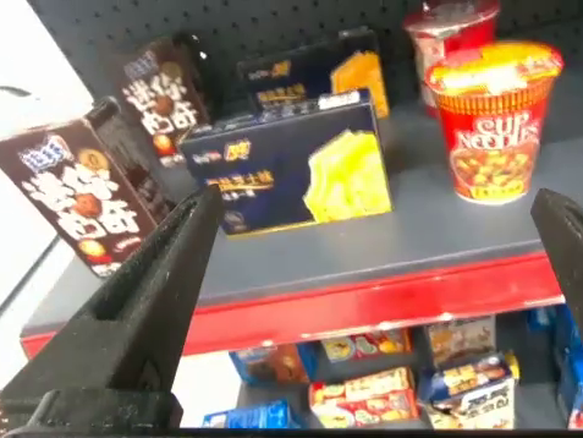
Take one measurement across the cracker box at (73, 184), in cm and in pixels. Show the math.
Actual span: about 9.4 cm
Edges: (42, 213), (130, 135)
Span in the image = sqrt((130 - 42)^2 + (213 - 135)^2) = 118 px
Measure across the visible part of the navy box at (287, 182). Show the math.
Actual span: about 10.3 cm
Edges: (273, 108), (295, 225)
Span in the image = sqrt((295 - 273)^2 + (225 - 108)^2) = 119 px
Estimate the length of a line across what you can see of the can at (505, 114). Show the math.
Actual span: about 12.0 cm
Edges: (487, 45), (526, 191)
Span in the image = sqrt((526 - 487)^2 + (191 - 45)^2) = 151 px
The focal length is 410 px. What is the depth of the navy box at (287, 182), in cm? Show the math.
Depth = focal length * actual span / span in the image = 410 * 10.3 / 119 = 35.5 cm
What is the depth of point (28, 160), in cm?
29.4
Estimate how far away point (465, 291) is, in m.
0.30
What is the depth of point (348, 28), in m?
0.47
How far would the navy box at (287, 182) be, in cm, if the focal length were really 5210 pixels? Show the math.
Depth = focal length * actual span / span in the image = 5210 * 10.3 / 119 = 450.9 cm
